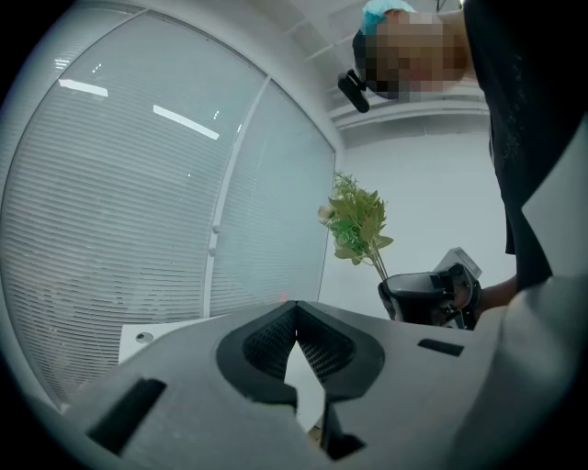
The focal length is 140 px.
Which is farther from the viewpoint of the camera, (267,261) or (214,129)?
(267,261)

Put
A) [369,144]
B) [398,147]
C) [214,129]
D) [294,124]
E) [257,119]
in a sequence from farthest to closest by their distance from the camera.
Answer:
[369,144], [398,147], [294,124], [257,119], [214,129]

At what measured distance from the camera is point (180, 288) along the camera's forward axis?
49.7 centimetres

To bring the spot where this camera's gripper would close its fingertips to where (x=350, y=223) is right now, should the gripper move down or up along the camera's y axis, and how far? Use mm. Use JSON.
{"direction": "up", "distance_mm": 70}

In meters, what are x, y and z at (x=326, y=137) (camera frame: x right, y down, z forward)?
(0.349, -1.072, 1.335)

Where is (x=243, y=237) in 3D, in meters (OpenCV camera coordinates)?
(-0.283, 0.020, 0.741)

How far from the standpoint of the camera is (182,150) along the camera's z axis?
0.464 meters

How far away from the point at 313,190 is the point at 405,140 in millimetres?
1399

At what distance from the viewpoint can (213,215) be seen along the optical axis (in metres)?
0.608

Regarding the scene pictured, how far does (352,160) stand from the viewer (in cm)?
161.4

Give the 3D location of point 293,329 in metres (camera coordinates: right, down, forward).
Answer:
(-0.001, 0.075, 0.096)

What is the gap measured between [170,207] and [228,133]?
48.8 centimetres

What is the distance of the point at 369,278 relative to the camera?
46.90 inches

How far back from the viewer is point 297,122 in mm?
1012

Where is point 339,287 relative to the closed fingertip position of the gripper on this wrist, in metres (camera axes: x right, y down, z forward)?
(0.442, 0.497, 1.209)

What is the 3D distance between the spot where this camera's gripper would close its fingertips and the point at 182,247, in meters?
0.645

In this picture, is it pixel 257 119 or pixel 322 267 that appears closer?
pixel 257 119

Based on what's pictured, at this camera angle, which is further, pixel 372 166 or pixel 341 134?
pixel 341 134

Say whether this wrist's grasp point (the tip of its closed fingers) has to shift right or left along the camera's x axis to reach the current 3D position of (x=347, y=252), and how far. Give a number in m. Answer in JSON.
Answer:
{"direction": "right", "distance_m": 0.086}

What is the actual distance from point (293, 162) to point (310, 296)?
3.930 feet

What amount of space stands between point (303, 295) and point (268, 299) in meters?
0.407

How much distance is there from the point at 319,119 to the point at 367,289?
5.928 feet

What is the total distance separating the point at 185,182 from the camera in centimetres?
49.9

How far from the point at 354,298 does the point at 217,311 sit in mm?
1176

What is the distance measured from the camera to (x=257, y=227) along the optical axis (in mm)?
806

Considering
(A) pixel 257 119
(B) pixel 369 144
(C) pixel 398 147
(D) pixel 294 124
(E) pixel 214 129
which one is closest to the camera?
(E) pixel 214 129

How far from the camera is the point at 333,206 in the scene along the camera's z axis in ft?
0.746
